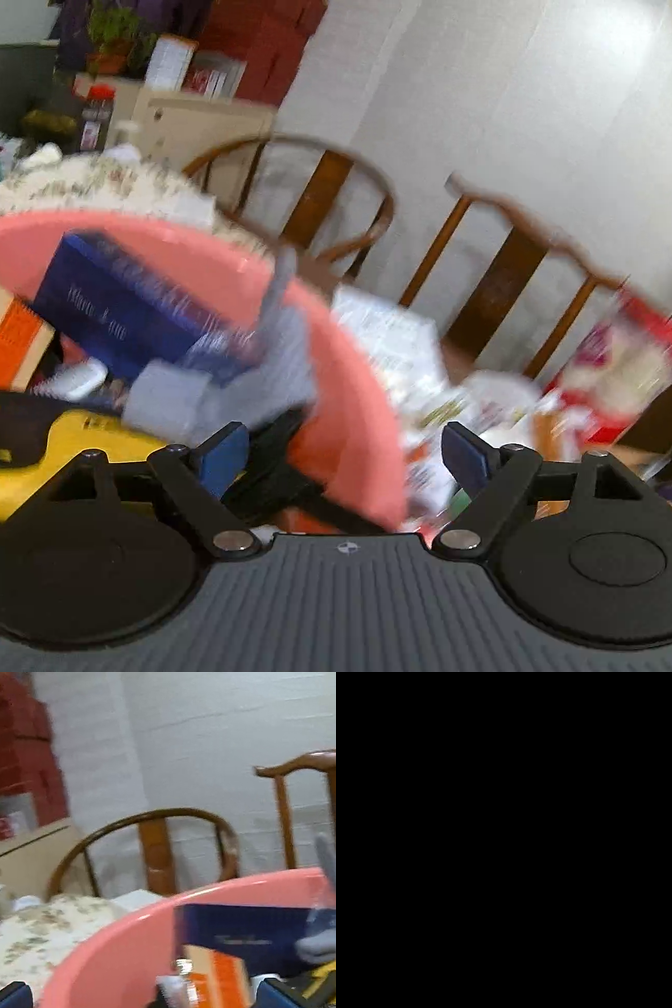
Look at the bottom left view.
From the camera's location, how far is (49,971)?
0.475 meters

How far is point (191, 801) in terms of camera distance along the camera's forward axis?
5.152 feet

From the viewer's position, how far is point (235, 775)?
1500mm

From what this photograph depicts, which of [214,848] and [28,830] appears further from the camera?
[214,848]

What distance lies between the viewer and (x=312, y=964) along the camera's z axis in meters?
0.307

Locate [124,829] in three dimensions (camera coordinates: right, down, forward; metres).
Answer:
(-0.172, -0.044, 1.612)

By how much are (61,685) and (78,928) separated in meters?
1.286

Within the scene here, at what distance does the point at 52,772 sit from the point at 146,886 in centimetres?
60.3

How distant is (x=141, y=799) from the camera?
64.14 inches

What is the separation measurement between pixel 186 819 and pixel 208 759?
248 mm

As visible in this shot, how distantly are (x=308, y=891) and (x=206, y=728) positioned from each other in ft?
3.884

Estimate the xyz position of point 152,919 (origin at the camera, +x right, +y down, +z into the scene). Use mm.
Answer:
(-15, 80, 400)

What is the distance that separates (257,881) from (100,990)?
21.9cm

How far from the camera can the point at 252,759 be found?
1.474 m

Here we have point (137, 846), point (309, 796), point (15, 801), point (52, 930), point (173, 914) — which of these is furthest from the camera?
point (137, 846)

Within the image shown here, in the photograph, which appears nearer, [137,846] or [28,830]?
[28,830]

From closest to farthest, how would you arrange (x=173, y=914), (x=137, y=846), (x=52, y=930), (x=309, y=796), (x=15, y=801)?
(x=173, y=914) < (x=52, y=930) < (x=15, y=801) < (x=309, y=796) < (x=137, y=846)

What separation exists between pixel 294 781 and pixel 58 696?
3.377ft

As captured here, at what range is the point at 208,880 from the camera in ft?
5.104

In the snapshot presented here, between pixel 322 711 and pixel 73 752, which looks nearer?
pixel 322 711

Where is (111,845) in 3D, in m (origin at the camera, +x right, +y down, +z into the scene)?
(-0.230, 0.021, 1.641)

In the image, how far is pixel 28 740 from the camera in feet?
4.743

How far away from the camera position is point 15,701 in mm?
1374
